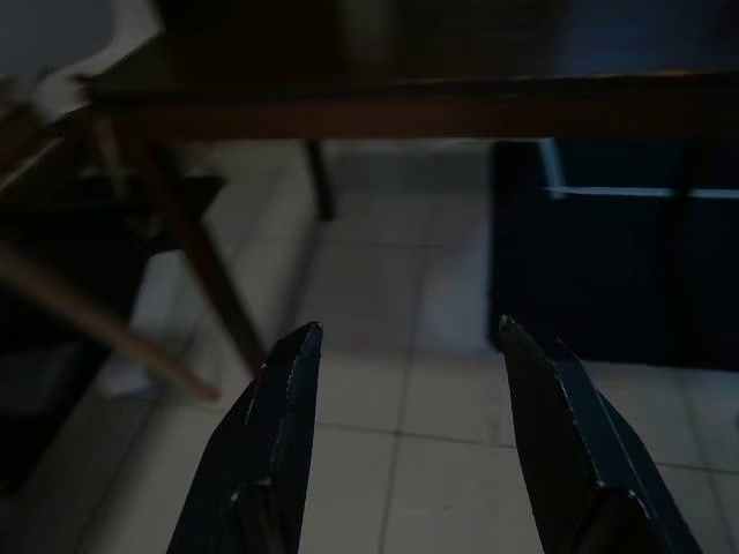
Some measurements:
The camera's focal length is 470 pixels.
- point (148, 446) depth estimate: 0.92 meters.
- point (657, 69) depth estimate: 0.41 meters.
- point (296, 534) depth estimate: 0.08 meters.
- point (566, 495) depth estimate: 0.08 meters.
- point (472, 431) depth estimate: 0.88 meters.
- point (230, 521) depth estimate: 0.06 meters.
